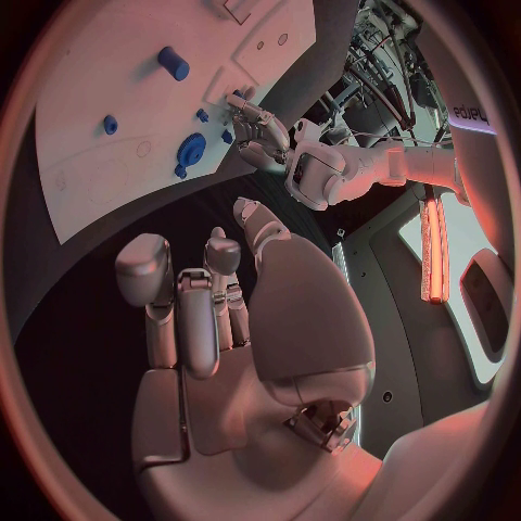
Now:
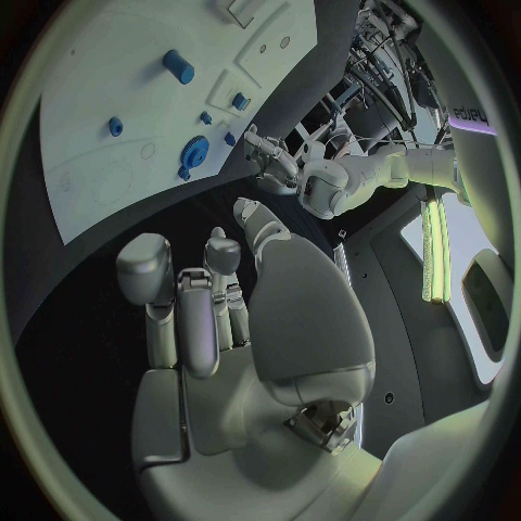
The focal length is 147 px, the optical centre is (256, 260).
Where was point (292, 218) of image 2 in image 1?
[291, 218]
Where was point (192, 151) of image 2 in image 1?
[189, 149]
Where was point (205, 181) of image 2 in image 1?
[203, 179]
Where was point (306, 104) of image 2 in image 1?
[305, 103]
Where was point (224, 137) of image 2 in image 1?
[221, 134]
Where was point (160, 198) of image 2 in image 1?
[156, 196]
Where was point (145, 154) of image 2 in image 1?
[141, 152]
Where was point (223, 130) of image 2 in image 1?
[220, 128]
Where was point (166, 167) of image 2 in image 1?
[163, 165]
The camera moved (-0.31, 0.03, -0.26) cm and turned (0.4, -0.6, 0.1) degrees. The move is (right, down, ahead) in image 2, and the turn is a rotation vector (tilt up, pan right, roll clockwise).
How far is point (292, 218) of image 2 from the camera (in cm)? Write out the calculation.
Match in image 1: (291, 218)
Lens distortion: too large to triangulate
Depth ≈ 185.5 cm
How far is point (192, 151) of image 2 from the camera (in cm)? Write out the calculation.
Match in image 1: (189, 149)
Lens distortion: too large to triangulate
Depth ≈ 22.2 cm
